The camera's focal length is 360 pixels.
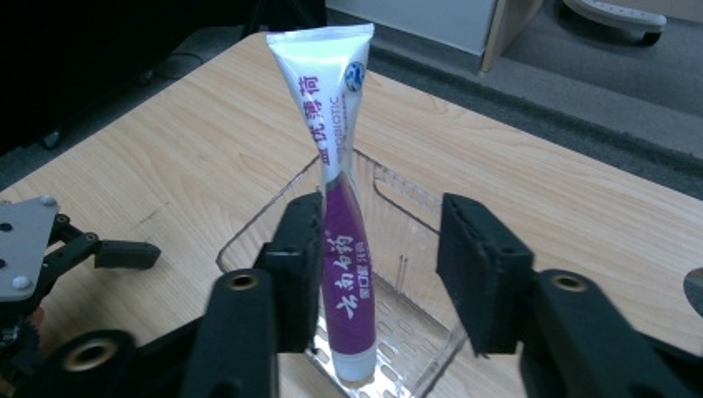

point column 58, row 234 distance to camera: 0.248 m
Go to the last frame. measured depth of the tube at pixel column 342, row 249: 0.182 m
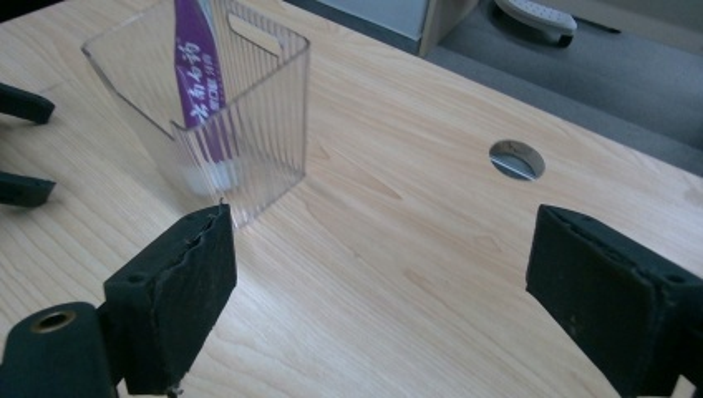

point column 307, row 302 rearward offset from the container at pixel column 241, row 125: 0.037 m
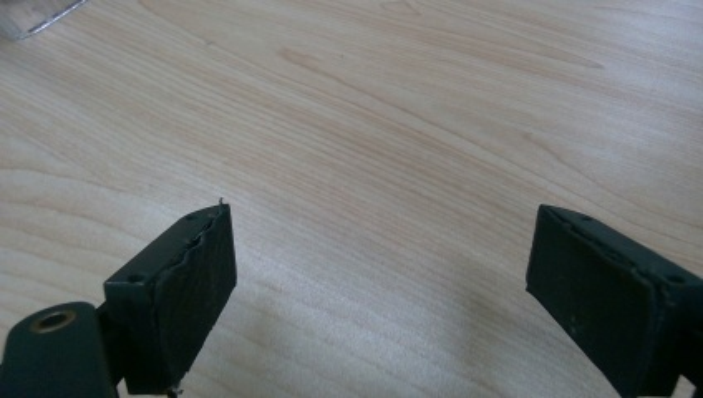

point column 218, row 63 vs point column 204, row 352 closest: Point column 204, row 352
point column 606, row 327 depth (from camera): 0.069 m
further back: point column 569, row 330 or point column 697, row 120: Point column 697, row 120
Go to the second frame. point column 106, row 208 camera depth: 0.269 m
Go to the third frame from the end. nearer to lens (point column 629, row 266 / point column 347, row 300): Point column 347, row 300
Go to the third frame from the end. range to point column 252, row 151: 0.358 m
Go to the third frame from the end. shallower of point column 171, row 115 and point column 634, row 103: Point column 171, row 115
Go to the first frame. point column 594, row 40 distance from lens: 1.432 m
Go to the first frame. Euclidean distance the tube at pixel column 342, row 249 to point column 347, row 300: 0.032 m
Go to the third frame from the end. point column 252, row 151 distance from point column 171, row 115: 0.121 m
